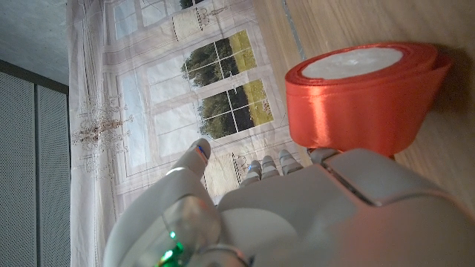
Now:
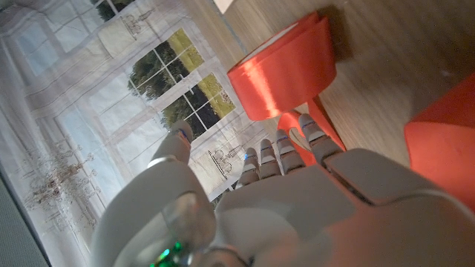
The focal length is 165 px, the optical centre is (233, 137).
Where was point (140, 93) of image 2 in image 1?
[189, 77]
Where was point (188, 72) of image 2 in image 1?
[238, 71]
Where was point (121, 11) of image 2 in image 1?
[198, 3]
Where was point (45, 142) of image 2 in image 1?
[103, 93]
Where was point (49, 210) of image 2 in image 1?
[85, 150]
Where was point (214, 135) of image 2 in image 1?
[243, 139]
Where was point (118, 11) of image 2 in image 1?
[195, 3]
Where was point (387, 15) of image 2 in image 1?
out of view
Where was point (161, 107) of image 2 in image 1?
[203, 96]
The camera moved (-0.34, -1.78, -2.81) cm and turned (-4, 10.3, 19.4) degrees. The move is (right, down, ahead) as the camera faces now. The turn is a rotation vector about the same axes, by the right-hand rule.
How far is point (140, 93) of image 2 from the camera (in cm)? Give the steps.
Same point in image 1: (189, 77)
Lens distortion: small
Without the rotation = (189, 77) rotated by (4, -10.3, -19.4) degrees = (132, 84)
Parallax in y = 84 - 93 = -9 px, too small to triangulate
Estimated depth: about 59.2 cm
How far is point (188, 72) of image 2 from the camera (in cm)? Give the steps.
Same point in image 1: (238, 71)
Lens distortion: small, but non-square pixels can throw off triangulation
Estimated depth: about 59.2 cm
